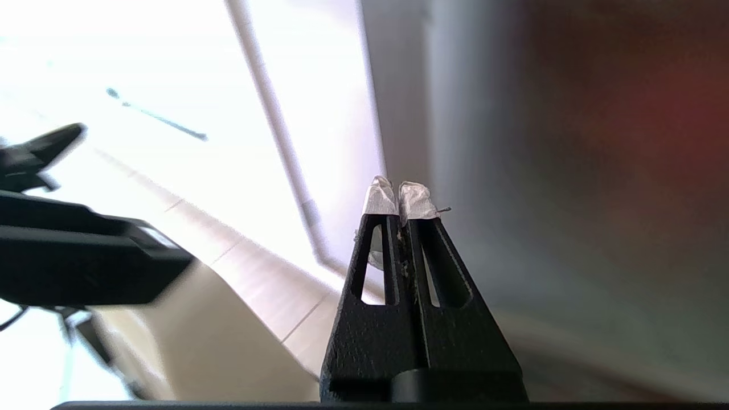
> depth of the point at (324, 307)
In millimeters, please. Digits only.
1582
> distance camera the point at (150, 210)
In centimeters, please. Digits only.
220.2
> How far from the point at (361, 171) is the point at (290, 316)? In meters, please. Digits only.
0.929
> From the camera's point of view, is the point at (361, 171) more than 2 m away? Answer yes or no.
no
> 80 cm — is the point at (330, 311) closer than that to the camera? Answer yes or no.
no
